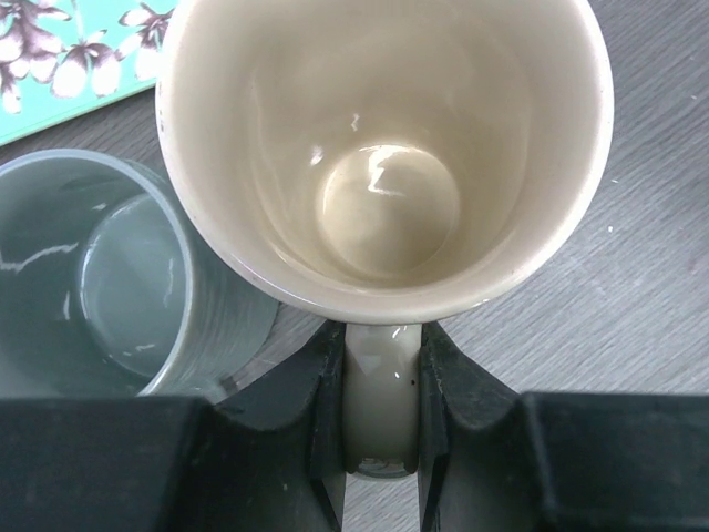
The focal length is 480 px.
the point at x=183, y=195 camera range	10.0 cm.
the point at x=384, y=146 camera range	17.2 cm.
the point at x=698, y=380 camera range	21.7 cm.
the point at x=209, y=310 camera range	16.6 cm.
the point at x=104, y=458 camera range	3.3 cm.
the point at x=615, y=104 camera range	22.5 cm.
